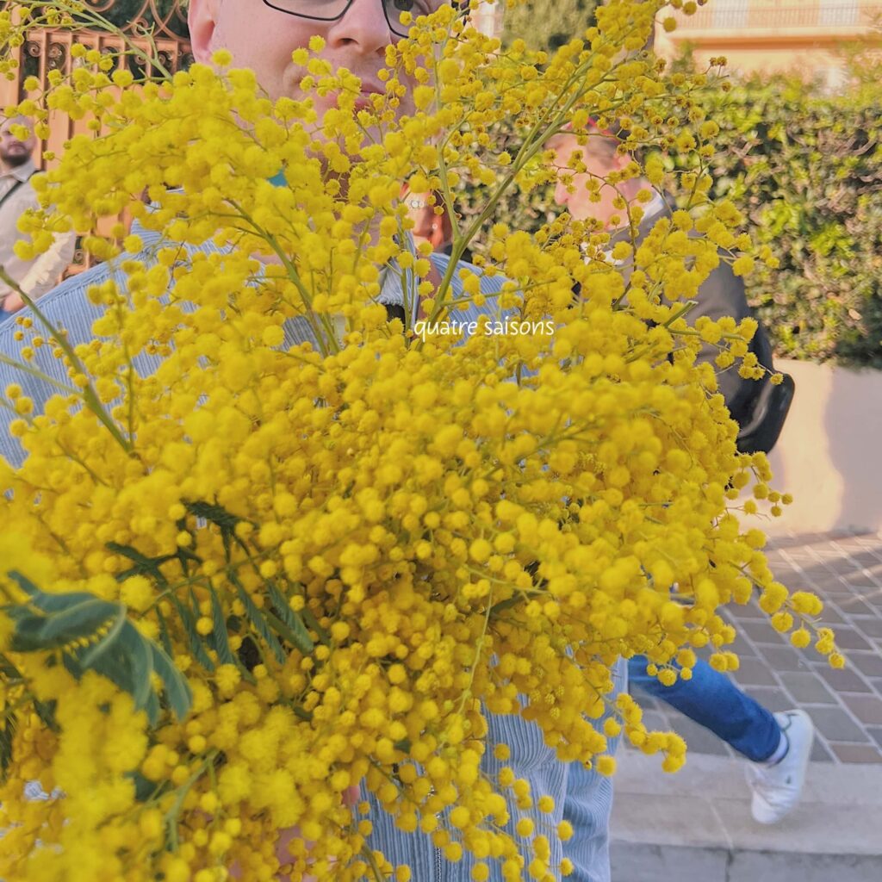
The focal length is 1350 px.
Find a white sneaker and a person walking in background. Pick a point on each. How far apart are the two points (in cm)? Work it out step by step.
White sneaker: pixel (783, 773), depth: about 307.6 cm
Person walking in background: pixel (742, 402), depth: about 311.6 cm
Offset in the image plane: about 85.2 cm
Depth offset = 311.6 - 307.6 = 4.0 cm
Straight-line distance = sqrt(offset in the image plane^2 + depth offset^2) = sqrt(85.2^2 + 4.0^2) = 85.3 cm
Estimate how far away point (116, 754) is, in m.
1.415
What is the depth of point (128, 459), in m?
1.478
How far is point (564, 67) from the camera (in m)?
1.577
